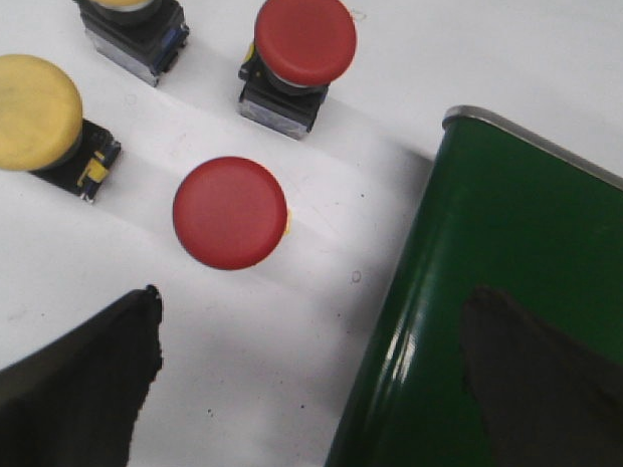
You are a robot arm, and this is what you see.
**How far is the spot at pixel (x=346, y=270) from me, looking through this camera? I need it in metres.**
0.25 meters.

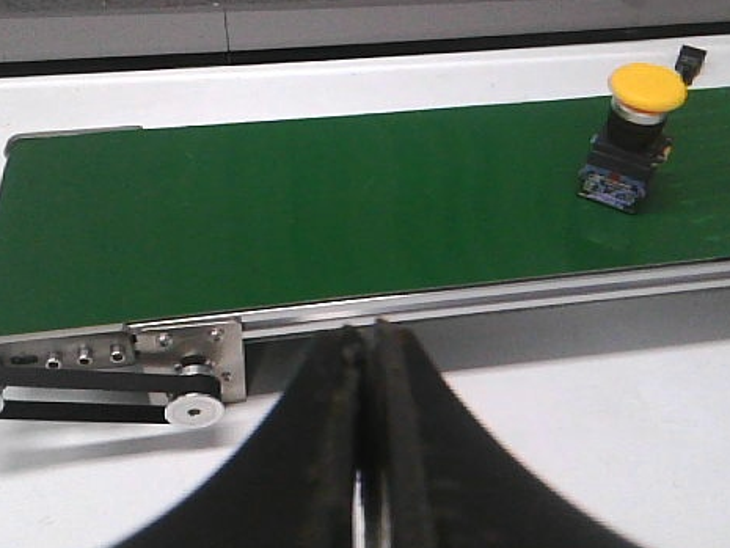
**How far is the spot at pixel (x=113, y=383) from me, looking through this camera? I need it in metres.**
0.36 meters.

